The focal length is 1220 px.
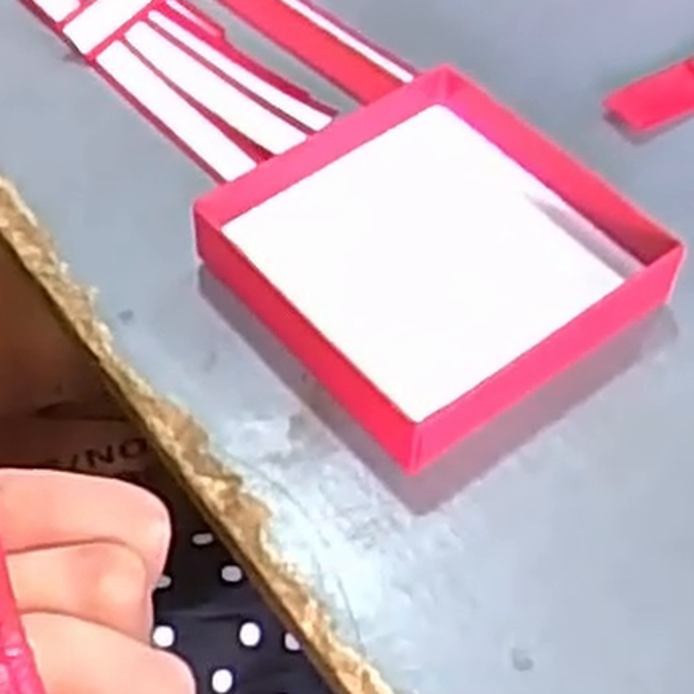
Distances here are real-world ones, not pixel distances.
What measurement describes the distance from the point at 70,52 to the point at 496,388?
0.19 meters

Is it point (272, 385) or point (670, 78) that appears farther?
point (670, 78)

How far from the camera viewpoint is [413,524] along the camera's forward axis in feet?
0.97

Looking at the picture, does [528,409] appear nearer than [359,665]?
No

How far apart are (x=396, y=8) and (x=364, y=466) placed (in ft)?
0.59

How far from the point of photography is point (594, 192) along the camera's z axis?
13.07 inches

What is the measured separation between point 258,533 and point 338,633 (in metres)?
0.03

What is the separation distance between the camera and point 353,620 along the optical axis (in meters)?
0.28

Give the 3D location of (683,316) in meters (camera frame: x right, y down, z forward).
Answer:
(0.089, -0.008, 0.337)

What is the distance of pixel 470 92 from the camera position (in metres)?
0.36

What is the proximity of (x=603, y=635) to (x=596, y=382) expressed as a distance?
0.07 meters

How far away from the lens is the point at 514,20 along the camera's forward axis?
0.41 m

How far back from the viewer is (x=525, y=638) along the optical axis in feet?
0.91

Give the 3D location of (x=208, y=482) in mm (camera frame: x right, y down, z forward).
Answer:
(-34, 34, 301)

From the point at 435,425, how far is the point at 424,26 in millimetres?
170

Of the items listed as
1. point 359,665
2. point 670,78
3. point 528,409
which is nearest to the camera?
point 359,665

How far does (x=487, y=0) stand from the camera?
1.359ft

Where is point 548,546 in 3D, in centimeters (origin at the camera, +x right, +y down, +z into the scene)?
(4.7, 4.7, 29.3)

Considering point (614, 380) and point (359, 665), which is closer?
point (359, 665)

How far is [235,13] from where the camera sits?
41.1 centimetres

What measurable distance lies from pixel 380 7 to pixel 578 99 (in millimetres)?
73

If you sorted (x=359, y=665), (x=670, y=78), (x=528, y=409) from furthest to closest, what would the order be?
(x=670, y=78) → (x=528, y=409) → (x=359, y=665)

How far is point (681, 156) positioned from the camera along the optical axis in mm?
373
